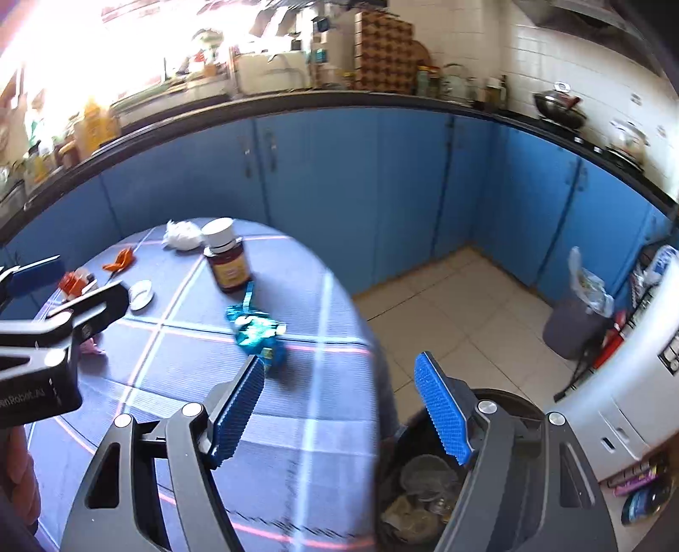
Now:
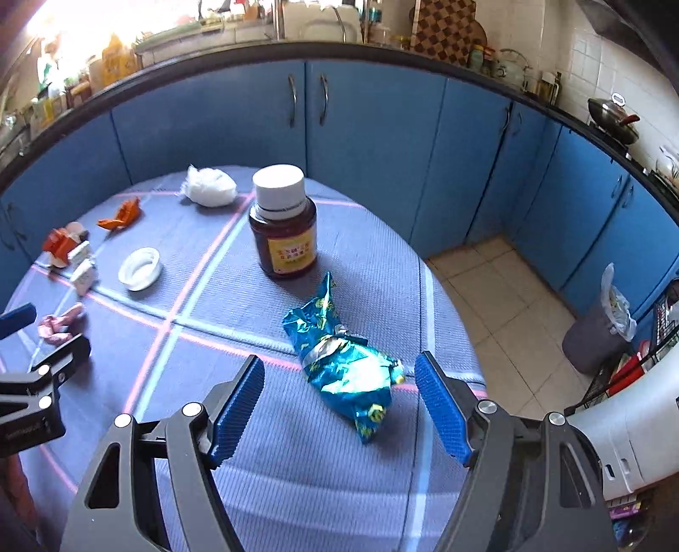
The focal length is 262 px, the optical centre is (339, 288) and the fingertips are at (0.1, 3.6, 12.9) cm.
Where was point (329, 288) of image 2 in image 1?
[252, 291]
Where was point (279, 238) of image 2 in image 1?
[221, 264]
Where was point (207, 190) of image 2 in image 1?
[181, 238]
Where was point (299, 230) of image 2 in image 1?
[233, 258]
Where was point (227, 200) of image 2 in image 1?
[195, 244]
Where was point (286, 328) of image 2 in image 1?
[228, 318]
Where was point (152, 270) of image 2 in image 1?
[146, 295]
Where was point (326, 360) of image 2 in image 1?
[243, 329]
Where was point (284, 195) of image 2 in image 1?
[220, 237]
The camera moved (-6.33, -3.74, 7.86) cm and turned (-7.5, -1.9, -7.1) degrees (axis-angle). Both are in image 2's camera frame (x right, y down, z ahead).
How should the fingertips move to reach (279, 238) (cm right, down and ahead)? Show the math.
Same point in image 1: (221, 264)
Lens distortion: too large to triangulate
Depth ≈ 15.1 cm
Right of the camera ≈ -3.6 cm
Down from the camera ≈ -3.0 cm
Offset = (right, down, depth) - fingertips = (-3.6, -3.0, 15.1) - (0.1, 3.6, 12.9) = (-3.7, -6.6, 2.2) cm
Between the fingers? no
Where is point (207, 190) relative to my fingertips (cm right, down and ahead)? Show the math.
Same point in image 1: (181, 238)
Lens distortion: too large to triangulate
Depth ≈ 22.2 cm
Right of the camera ≈ -13.0 cm
Down from the camera ≈ -9.7 cm
Offset = (right, down, depth) - fingertips = (-13.0, -9.7, 22.2) - (0.1, 3.6, 12.9) = (-13.1, -13.3, 9.3) cm
Between the fingers? no
